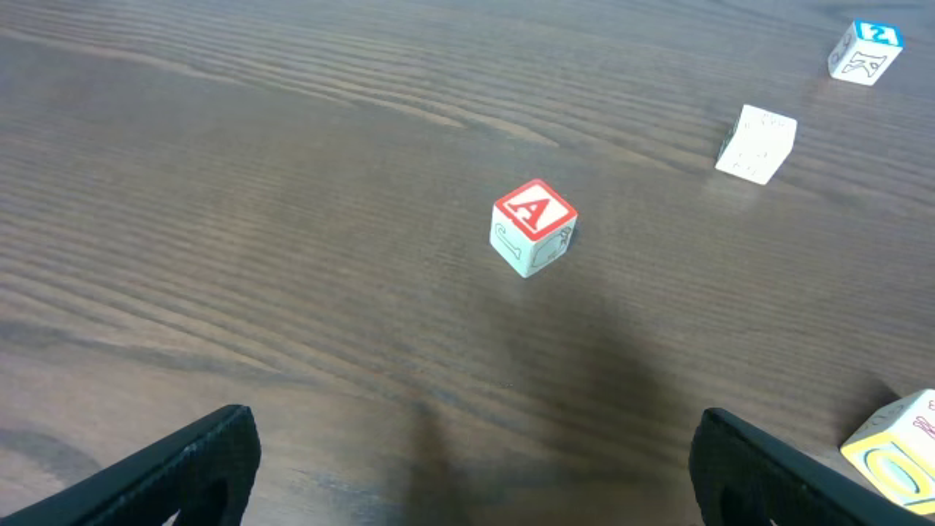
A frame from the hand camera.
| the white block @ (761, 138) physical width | 3.2 cm |
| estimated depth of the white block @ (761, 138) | 26.2 cm |
